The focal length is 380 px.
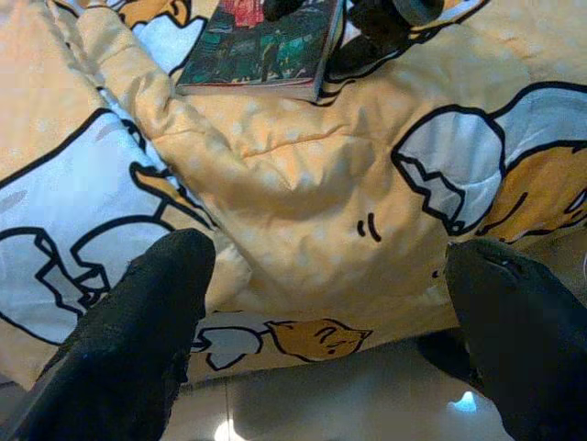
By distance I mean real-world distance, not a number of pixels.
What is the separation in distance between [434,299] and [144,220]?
36.3 centimetres

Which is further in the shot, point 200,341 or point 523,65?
point 200,341

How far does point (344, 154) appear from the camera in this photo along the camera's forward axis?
0.31m

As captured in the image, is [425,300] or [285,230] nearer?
[285,230]

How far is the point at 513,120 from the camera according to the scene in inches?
12.97

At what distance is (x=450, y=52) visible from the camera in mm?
335

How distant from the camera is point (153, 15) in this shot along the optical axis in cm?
44.0

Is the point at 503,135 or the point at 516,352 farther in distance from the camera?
the point at 503,135

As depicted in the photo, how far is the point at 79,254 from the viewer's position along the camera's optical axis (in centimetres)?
30.3

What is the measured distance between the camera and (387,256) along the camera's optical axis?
0.34 meters

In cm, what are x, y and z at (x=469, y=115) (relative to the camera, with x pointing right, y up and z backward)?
(14.6, 9.1, -32.2)

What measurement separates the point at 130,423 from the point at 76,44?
40.6 cm

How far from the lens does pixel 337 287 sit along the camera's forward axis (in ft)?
1.17

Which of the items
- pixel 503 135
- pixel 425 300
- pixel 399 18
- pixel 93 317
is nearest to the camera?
pixel 93 317

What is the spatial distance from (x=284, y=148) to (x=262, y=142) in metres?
0.02

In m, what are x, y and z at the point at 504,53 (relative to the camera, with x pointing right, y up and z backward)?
(0.183, 0.150, -0.334)

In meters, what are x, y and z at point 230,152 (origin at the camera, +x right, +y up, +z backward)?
(-0.054, 0.056, -0.303)

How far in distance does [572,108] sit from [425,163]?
0.14 metres

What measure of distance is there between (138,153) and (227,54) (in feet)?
0.49

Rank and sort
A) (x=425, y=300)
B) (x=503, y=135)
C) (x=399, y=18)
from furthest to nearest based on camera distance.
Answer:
(x=425, y=300)
(x=503, y=135)
(x=399, y=18)

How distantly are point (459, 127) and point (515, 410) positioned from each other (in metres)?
0.29

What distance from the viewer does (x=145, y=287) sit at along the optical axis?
69 mm

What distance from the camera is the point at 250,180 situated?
297 mm
